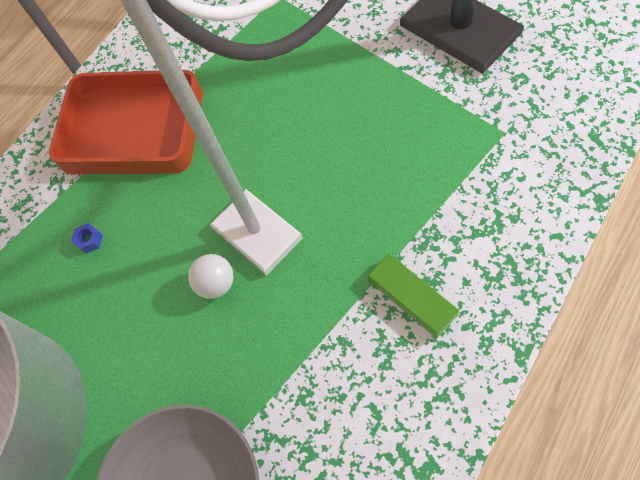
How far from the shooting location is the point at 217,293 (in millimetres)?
573

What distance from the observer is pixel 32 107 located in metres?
1.549

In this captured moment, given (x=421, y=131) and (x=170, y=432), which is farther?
(x=421, y=131)

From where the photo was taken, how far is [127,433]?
20.63 inches

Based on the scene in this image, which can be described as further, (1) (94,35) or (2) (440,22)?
(1) (94,35)

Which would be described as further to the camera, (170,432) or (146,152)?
(146,152)

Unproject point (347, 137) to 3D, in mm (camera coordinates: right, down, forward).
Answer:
(30, -111, 655)

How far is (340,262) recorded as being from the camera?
59.8cm

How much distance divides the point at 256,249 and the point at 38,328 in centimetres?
23.4

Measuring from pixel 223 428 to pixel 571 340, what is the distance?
837 millimetres

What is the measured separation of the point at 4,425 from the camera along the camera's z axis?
56.9 centimetres

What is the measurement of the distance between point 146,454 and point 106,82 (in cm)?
42.5

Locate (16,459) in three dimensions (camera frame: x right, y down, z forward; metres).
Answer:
(-0.233, 0.168, 0.465)

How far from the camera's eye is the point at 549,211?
0.593m

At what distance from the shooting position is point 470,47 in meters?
0.665

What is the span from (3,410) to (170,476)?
0.180 metres

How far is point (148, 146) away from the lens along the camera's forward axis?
0.680 m

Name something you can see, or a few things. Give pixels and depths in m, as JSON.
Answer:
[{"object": "tray", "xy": [123, 125], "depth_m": 0.696}, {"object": "block", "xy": [413, 295], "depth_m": 0.557}]
